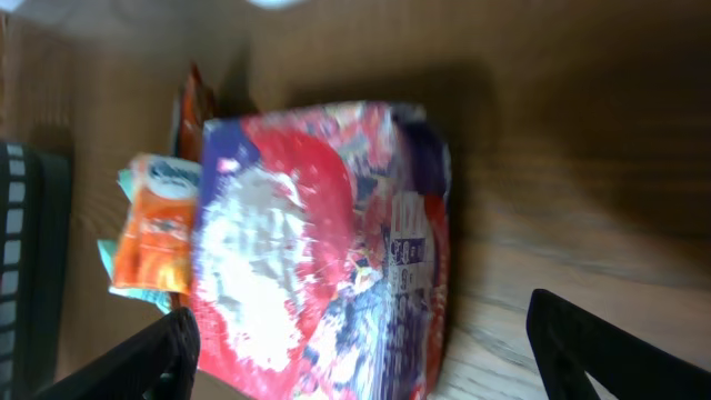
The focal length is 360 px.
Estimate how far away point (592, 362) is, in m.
0.070
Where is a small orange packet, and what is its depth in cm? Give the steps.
Pixel: (151, 259)
Edge pixels: (151, 289), (163, 156)
Size in pixels = sqrt((163 - 151)^2 + (289 - 156)^2) = 134 px
Physical size: about 7.2 cm
Depth = focal length * physical size / size in pixels = 360 * 7.2 / 134 = 19.3 cm
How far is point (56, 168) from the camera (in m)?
0.440
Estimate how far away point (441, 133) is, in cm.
16.0
